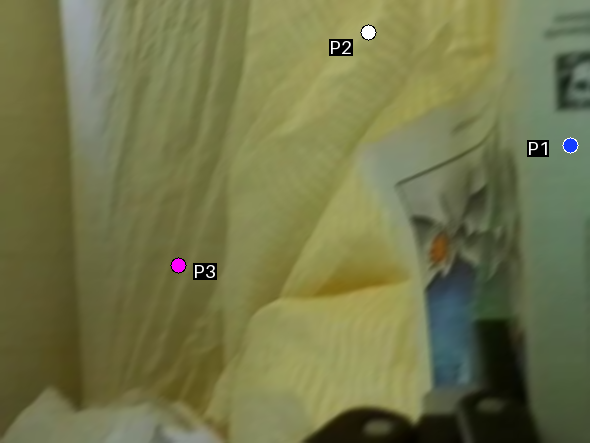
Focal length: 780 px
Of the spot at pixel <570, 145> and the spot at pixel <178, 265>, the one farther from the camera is the spot at pixel <178, 265>.
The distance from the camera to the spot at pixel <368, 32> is 336 millimetres.
